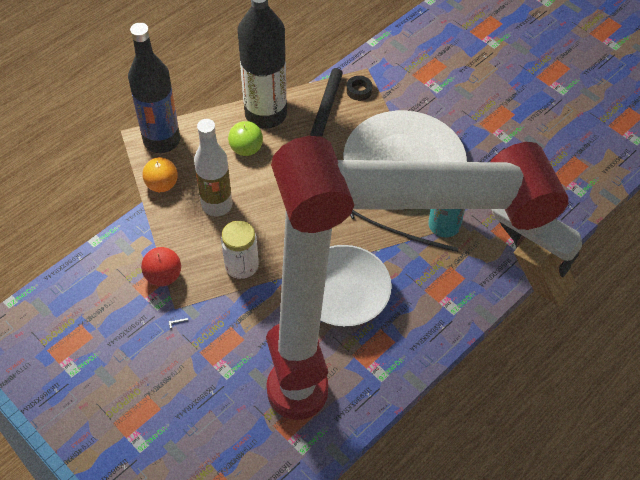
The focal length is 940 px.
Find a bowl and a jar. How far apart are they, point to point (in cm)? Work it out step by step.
Bowl: at (354, 286), depth ≈ 170.9 cm
Jar: at (240, 249), depth ≈ 163.5 cm
Offset in the image plane ≈ 21.3 cm
Depth offset = 170.9 - 163.5 = 7.4 cm
Total distance = sqrt(offset in the image plane^2 + depth offset^2) = sqrt(21.3^2 + 7.4^2) = 22.5 cm
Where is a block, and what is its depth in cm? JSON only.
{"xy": [544, 272], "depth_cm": 143.2}
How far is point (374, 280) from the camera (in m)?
1.704
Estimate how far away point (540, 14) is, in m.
2.108
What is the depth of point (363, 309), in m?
1.681
